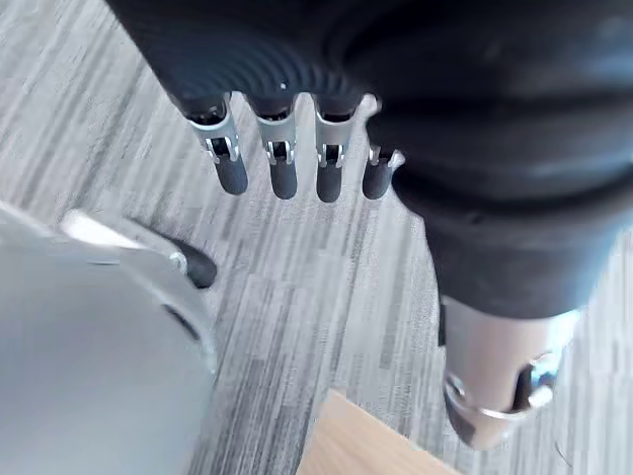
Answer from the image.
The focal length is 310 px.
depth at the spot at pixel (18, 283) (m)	0.138
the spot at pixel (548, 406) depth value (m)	0.831
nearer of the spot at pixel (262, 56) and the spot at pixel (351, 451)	spot at pixel (262, 56)
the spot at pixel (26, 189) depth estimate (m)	0.502
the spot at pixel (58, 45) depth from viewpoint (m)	0.550
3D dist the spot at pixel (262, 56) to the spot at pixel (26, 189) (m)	0.624
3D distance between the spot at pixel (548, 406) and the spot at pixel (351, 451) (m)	0.750
